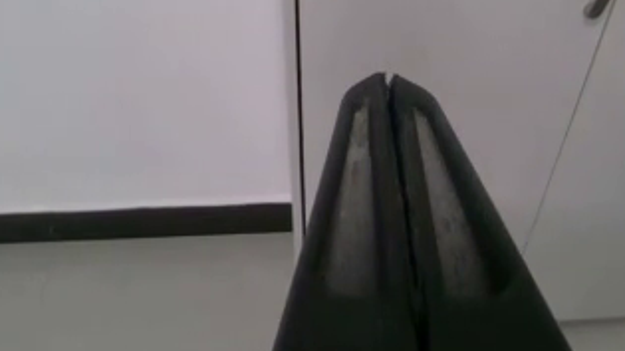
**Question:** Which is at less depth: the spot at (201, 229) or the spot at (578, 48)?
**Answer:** the spot at (578, 48)

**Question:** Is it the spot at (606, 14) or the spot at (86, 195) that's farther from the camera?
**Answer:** the spot at (86, 195)

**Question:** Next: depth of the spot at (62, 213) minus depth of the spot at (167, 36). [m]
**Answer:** 0.236 metres

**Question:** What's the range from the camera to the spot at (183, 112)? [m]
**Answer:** 0.893 metres

